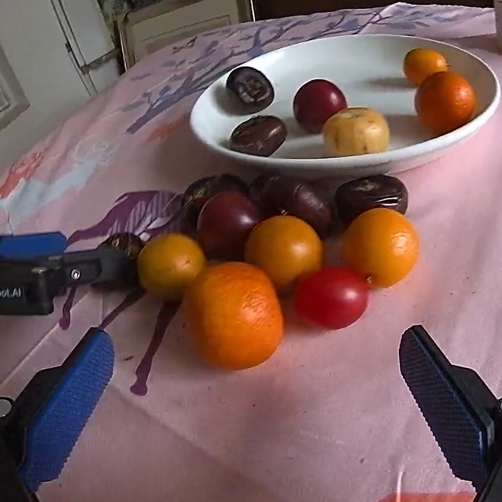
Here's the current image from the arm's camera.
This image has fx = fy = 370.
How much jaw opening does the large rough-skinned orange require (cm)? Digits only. 3.8
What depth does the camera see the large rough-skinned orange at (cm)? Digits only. 13.7
